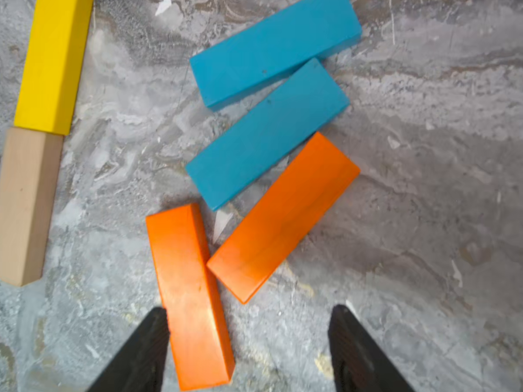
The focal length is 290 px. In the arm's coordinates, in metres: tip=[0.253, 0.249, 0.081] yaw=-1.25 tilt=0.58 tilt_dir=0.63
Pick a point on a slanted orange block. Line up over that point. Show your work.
Slanted orange block: pixel (283, 215)
Going straight down, the gripper lands at: (275, 272)
Gap right in the picture: about 0.005 m
Gap up in the picture: about 0.027 m
Picture right, in the arm's axes = (cos(yaw), sin(yaw)) = (cos(-1.25), sin(-1.25)) = (0.315, -0.949)
Picture up, in the arm's axes = (-sin(yaw), cos(yaw)) = (0.949, 0.315)
Move = gap right * picture right + gap up * picture up = 0.005 * (0.315, -0.949) + 0.027 * (0.949, 0.315) = (0.027, 0.004) m
New position = tip + move = (0.253, 0.249) + (0.027, 0.004) = (0.280, 0.253) m
Distance to move = sqrt(0.027^2 + 0.004^2) = 0.027 m
Already lined up (within 0.02 m)? 0.027 >= 0.02, so no
